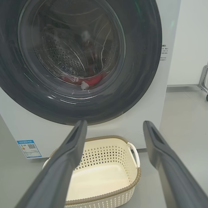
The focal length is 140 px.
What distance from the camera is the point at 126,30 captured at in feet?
1.280

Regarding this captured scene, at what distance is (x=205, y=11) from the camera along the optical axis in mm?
855

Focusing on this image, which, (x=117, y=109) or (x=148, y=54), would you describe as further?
(x=117, y=109)

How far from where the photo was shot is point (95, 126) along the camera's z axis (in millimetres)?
552

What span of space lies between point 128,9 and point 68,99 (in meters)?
0.311

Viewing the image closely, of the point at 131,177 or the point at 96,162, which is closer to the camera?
the point at 131,177

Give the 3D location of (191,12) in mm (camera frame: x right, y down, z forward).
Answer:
(552, -584, 863)

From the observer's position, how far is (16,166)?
0.643 metres

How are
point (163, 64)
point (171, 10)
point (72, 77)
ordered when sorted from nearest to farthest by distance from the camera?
point (171, 10)
point (163, 64)
point (72, 77)

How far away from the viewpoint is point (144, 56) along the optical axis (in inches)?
15.55

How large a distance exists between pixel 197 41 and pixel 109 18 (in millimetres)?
879

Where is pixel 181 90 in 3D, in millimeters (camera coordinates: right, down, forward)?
(689, -117, 1220)

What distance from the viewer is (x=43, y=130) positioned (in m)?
0.556

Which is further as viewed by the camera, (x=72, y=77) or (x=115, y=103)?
(x=72, y=77)

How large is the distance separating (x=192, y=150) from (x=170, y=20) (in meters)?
0.577

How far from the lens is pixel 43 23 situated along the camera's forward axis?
17.11 inches

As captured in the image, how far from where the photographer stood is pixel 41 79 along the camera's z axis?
0.477m

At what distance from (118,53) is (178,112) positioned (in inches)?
27.36

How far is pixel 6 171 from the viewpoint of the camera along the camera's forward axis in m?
0.621

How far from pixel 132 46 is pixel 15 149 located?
73.5 centimetres

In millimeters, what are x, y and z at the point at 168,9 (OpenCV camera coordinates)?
(169, -247, 364)

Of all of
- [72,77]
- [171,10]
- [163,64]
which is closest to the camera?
[171,10]

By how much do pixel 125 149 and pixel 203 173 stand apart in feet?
1.147
